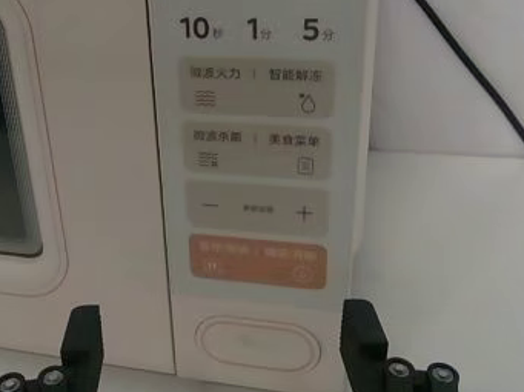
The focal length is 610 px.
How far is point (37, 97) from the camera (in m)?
0.256
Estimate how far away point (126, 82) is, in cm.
24.1
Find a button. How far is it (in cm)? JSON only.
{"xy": [258, 338], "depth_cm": 27.7}
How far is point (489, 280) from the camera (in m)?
0.379
